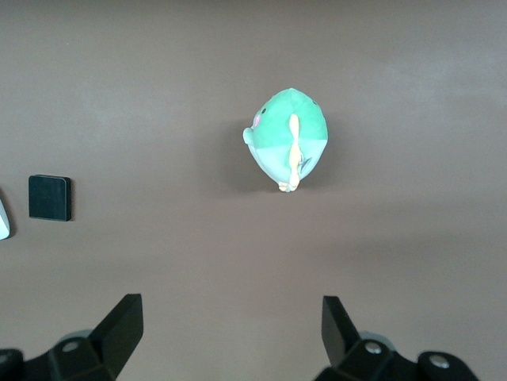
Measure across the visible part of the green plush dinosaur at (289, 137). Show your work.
Physical size: about 10.6 cm
Opposite edges: (260, 108), (315, 163)
Apparent size = sqrt((315 - 260)^2 + (163 - 108)^2) = 78 px
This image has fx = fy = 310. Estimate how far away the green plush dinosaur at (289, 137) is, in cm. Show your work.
Distance = focal length * physical size / apparent size = 310 * 10.6 / 78 = 42.1 cm
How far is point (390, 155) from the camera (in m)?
0.57
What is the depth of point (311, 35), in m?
0.54
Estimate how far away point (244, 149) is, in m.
0.57
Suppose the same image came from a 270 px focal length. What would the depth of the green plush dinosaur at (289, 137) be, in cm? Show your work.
Distance = focal length * physical size / apparent size = 270 * 10.6 / 78 = 36.7 cm
